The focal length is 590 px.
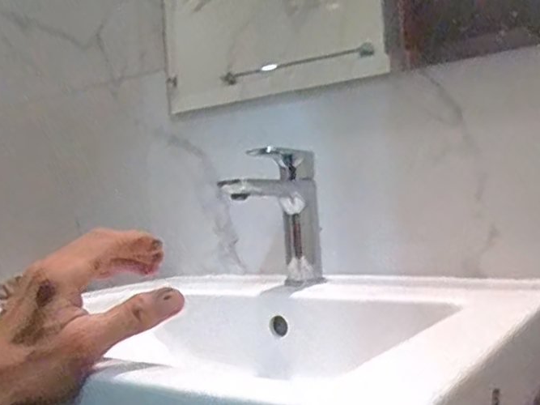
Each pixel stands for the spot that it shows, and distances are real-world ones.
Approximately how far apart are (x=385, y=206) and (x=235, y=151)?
21.5 centimetres

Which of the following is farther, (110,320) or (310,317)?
(310,317)

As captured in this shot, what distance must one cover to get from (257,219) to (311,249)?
0.151 m

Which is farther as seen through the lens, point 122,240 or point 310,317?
point 310,317

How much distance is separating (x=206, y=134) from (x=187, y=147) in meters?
0.036

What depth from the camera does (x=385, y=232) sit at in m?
0.759

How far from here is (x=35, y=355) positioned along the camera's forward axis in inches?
13.50

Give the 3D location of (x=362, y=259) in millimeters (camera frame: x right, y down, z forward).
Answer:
(121, 75, 775)

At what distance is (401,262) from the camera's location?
755 millimetres

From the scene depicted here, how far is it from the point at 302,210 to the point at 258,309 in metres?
0.123

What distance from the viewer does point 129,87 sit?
3.221 feet

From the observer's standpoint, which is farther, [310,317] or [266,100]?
[266,100]

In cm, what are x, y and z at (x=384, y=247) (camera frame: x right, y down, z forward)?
(14.8, 5.8, 76.0)

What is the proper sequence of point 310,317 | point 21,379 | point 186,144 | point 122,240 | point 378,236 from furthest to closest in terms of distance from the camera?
point 186,144, point 378,236, point 310,317, point 122,240, point 21,379

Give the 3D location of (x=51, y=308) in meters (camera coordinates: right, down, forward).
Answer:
(-0.127, 0.061, 0.346)

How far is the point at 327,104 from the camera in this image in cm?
76.6

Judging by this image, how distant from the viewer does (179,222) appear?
90.3 centimetres

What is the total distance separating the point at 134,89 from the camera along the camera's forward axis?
1.002 meters

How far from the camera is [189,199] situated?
898 mm

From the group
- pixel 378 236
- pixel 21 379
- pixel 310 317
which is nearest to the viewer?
pixel 21 379

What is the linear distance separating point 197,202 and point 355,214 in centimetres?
24.6

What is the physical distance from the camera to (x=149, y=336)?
65.2cm

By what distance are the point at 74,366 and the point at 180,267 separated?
547mm
